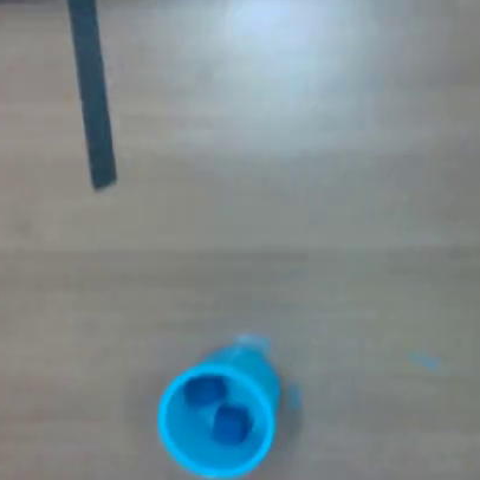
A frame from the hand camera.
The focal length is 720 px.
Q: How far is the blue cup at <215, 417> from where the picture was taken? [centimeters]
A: 65.1
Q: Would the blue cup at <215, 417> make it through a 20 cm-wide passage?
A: yep
